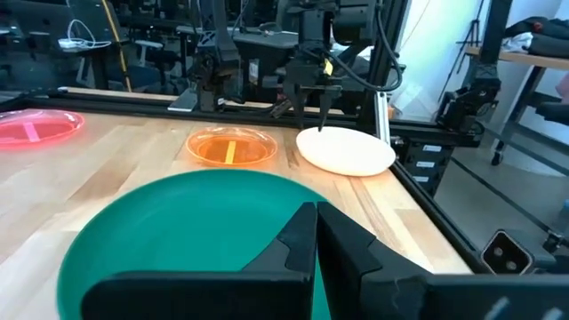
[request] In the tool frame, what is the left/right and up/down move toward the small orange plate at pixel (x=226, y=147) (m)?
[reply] left by 0.12, then down by 0.10
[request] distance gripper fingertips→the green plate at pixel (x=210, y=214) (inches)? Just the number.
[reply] 10
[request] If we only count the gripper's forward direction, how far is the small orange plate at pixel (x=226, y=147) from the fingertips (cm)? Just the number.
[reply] 40
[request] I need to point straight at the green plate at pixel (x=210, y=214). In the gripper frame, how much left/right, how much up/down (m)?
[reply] left by 0.10, then down by 0.11
